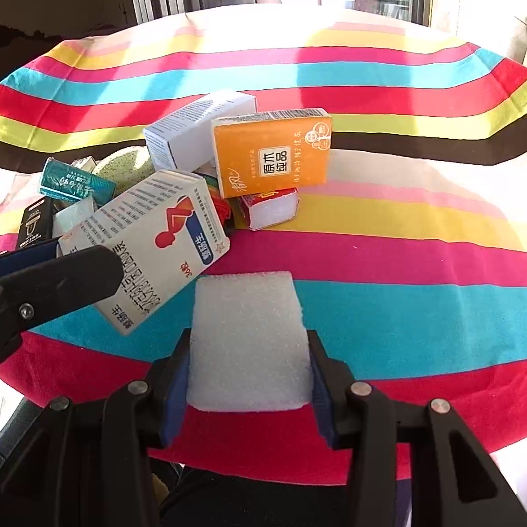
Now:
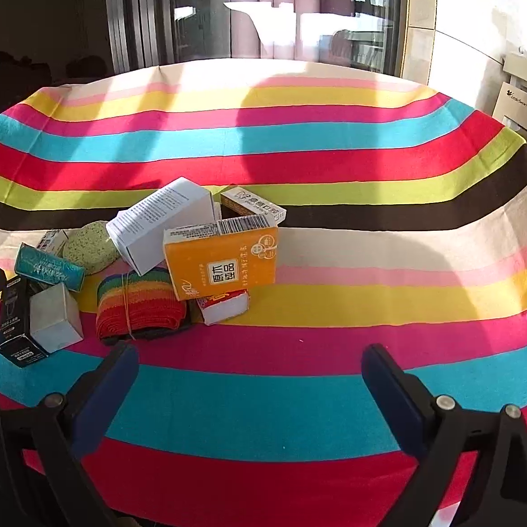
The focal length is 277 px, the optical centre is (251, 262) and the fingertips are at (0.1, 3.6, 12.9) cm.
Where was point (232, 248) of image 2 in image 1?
[285, 134]
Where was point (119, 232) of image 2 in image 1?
[158, 131]
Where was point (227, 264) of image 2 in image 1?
[279, 151]
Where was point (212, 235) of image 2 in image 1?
[264, 120]
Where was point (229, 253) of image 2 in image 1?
[282, 139]
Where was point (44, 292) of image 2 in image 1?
[70, 208]
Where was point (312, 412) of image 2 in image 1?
[373, 322]
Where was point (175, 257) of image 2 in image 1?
[225, 141]
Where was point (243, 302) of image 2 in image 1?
[291, 205]
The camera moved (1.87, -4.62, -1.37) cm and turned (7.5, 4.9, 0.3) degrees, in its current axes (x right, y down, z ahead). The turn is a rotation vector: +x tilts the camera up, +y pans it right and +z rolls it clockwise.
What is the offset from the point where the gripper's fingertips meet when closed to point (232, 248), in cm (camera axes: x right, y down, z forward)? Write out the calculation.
Same point in image 1: (285, 134)
Lens distortion: too large to triangulate
Depth: about 17.2 cm
Right of the camera = (x - centre x) * depth / focal length = (232 - 251) * 17.2 / 277 = -1.2 cm
Down from the camera = (y - centre y) * depth / focal length = (248 - 262) * 17.2 / 277 = -0.9 cm
Offset = (right, down, depth) - fingertips = (-1.2, -0.9, 17.2) - (0.1, 3.6, 12.9) = (-1.3, -4.5, 4.3) cm
If I closed now, would that point be between the fingertips? no
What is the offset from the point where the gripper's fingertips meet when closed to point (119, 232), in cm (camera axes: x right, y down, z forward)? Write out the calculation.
Same point in image 1: (158, 131)
Lens distortion: too large to triangulate
Depth: about 19.0 cm
Right of the camera: about -9.9 cm
Down from the camera: about -2.3 cm
Offset = (right, down, depth) - fingertips = (-9.9, -2.3, 19.0) - (0.1, 3.6, 12.9) = (-10.0, -5.9, 6.1) cm
If I closed now, would that point be between the fingertips? no
